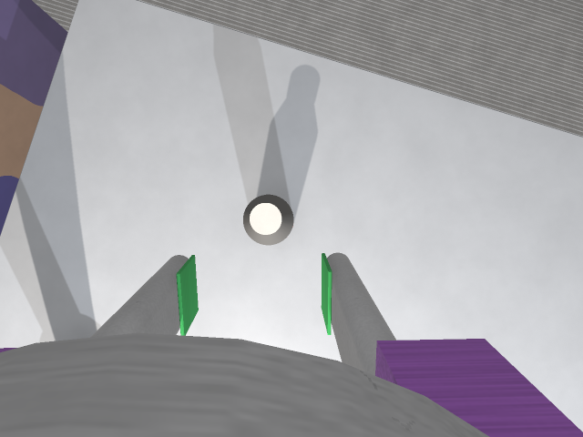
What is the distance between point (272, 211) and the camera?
0.336m

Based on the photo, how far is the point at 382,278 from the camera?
46.6 centimetres

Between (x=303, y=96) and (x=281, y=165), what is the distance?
95mm

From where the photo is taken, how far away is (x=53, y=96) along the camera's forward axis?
0.473 m

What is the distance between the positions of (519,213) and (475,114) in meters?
0.142

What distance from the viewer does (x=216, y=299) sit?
1.527ft

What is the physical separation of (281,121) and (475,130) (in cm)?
25.4

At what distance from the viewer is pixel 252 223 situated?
1.102ft

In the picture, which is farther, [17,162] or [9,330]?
[17,162]

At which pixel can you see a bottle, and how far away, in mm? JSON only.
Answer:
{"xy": [268, 219], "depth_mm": 336}

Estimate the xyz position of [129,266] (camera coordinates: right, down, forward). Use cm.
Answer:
(-20.9, 6.2, 46.7)

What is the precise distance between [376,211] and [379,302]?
118mm

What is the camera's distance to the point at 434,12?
4.713 feet

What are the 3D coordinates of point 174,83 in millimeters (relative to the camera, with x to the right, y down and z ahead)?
(-154, -178, 473)

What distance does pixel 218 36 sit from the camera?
475mm

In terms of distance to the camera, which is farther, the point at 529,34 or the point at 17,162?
the point at 529,34

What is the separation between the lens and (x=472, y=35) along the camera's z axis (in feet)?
4.705

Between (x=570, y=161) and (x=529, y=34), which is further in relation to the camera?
(x=529, y=34)
